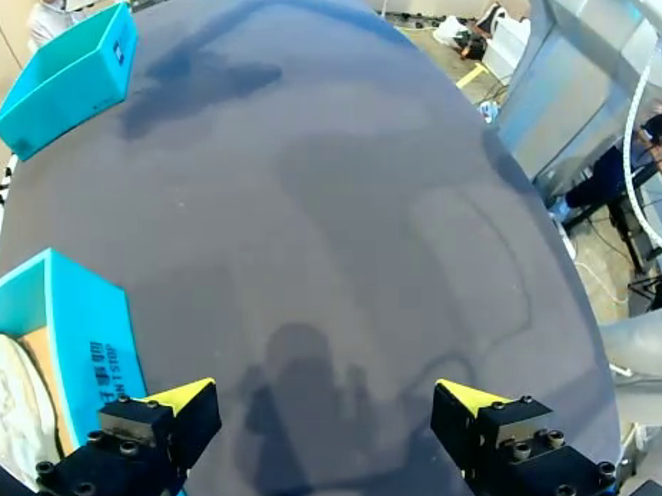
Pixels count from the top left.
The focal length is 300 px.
the depth at pixel (202,72) (cm)? Just the number. -> 48.4
Quick one: depth of pixel (239,270) (cm)? Just the number. -> 33.8
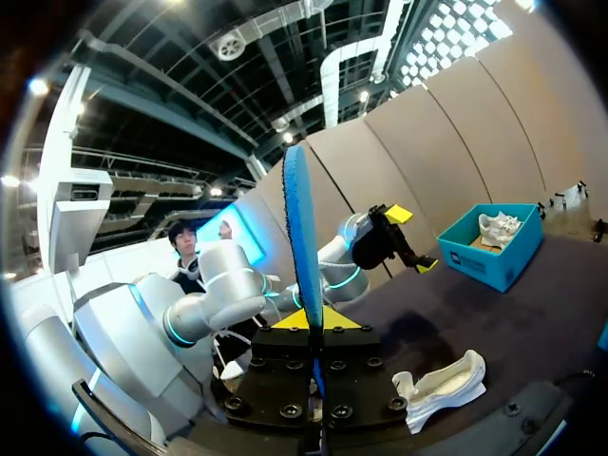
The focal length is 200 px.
the depth at pixel (159,212) (cm)? Just the number. -> 507.4
Quick one: depth of pixel (389,83) (cm)? Just the number. -> 448.6
